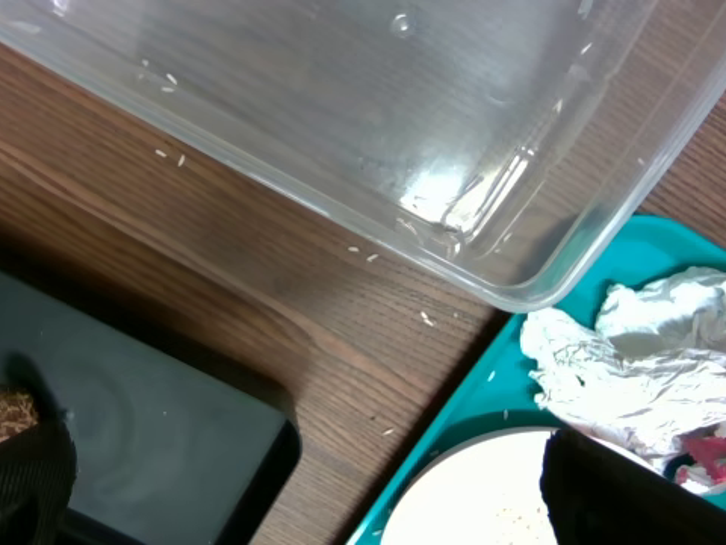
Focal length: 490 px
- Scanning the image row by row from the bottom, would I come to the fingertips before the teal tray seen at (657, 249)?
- Yes.
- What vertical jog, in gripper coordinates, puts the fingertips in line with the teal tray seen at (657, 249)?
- The TCP, moving up or down in the gripper's frame to center on the teal tray seen at (657, 249), needs to go 32 mm down.
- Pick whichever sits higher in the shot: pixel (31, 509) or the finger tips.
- The finger tips are higher in the shot.
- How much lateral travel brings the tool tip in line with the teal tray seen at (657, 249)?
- With respect to the gripper tips, the lateral displacement of the teal tray seen at (657, 249) is 189 mm to the right.
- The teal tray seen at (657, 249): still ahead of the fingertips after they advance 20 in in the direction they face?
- no
